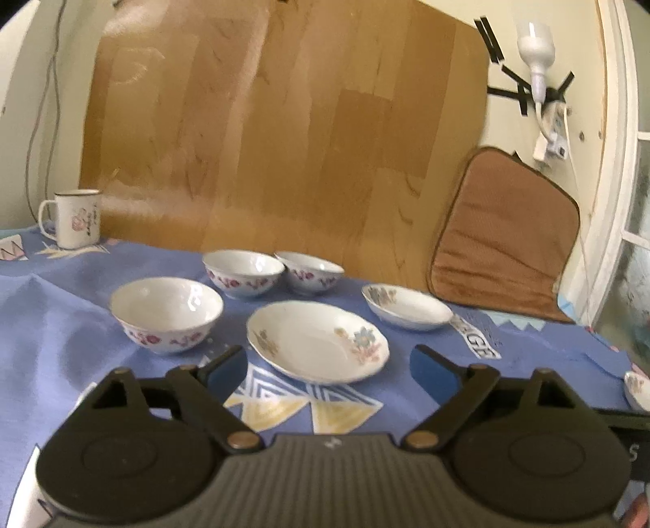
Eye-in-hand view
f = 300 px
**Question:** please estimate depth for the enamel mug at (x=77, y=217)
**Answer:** 32.8 centimeters

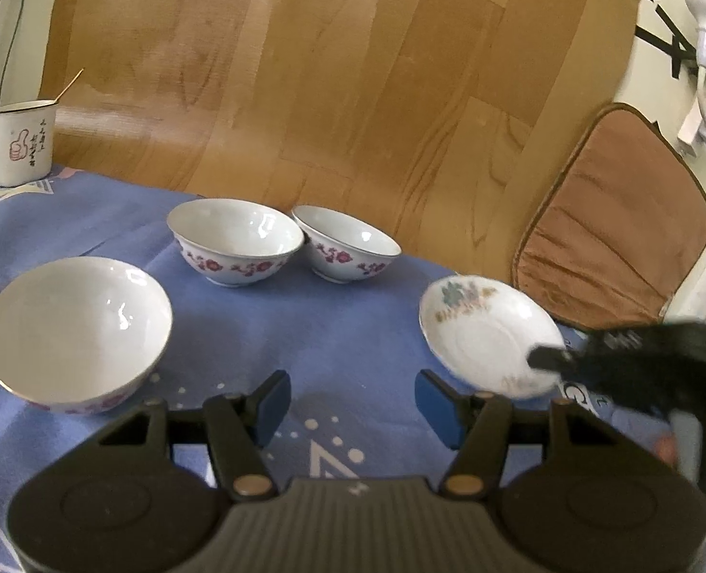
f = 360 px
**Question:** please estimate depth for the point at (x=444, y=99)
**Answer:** 35.1 centimeters

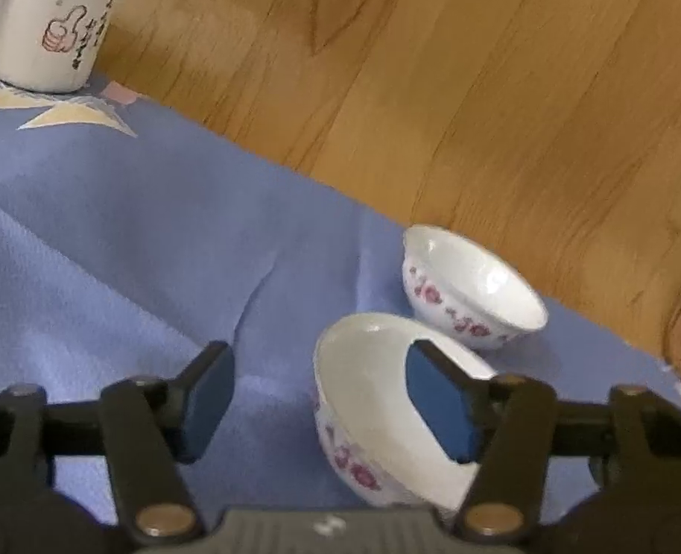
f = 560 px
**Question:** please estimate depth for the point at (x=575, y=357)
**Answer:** 36.7 centimeters

